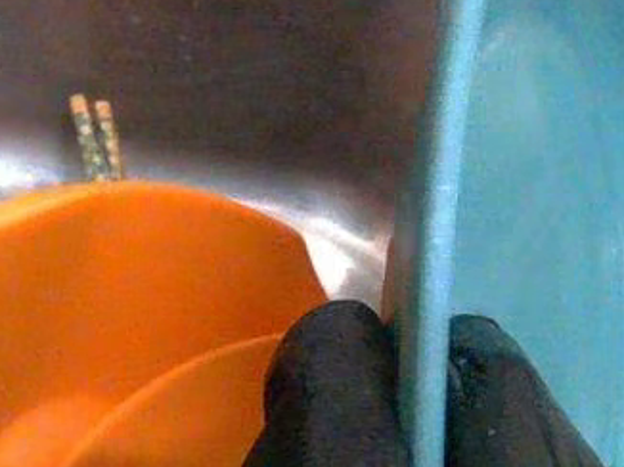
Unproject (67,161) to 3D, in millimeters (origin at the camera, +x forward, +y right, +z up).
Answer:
(316, -98, 28)

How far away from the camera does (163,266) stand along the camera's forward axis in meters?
0.246

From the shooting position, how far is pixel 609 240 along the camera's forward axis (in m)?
0.204

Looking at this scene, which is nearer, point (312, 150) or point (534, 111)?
point (534, 111)

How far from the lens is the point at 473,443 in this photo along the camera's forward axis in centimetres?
6.7

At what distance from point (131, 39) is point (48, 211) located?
0.118m

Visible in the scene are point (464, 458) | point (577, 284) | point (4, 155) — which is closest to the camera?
point (464, 458)

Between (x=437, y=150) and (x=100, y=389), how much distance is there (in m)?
0.187

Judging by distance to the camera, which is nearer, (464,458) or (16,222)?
(464,458)

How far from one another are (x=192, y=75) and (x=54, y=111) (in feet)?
0.186

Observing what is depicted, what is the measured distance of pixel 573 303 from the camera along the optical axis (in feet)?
0.612

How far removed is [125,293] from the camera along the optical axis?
0.784 ft

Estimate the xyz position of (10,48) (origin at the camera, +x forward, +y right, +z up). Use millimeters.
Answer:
(292, -110, 67)

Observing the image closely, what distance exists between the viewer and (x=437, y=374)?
69mm

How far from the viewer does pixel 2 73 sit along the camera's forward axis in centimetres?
29.5

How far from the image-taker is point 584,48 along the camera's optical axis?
0.556ft

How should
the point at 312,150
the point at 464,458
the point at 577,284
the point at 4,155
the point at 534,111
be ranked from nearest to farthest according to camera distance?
the point at 464,458
the point at 534,111
the point at 577,284
the point at 4,155
the point at 312,150

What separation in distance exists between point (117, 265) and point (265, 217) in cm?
5.6

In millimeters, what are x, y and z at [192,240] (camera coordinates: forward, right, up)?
(251, -39, -3)

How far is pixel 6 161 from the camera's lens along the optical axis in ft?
0.995

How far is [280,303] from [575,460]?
0.212 metres

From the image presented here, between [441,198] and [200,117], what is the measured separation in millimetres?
277
